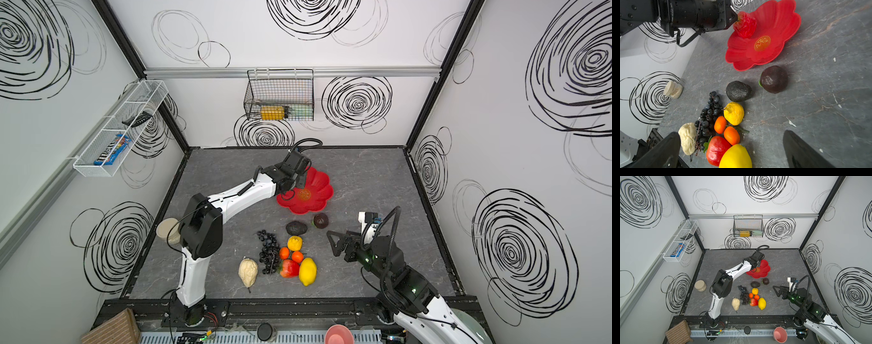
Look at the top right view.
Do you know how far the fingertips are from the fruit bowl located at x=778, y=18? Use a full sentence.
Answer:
Right now, the fruit bowl located at x=778, y=18 is 379 mm from the gripper tips.
